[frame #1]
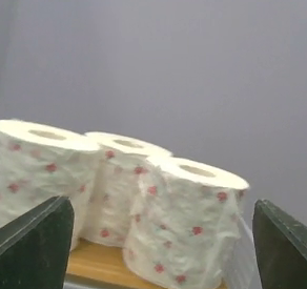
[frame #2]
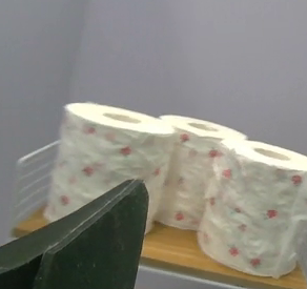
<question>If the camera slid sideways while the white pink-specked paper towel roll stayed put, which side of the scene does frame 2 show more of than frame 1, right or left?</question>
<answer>Left.</answer>
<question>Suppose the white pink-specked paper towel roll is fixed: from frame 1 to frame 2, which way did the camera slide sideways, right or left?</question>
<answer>Left.</answer>
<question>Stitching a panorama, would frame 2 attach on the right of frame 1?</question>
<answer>No.</answer>
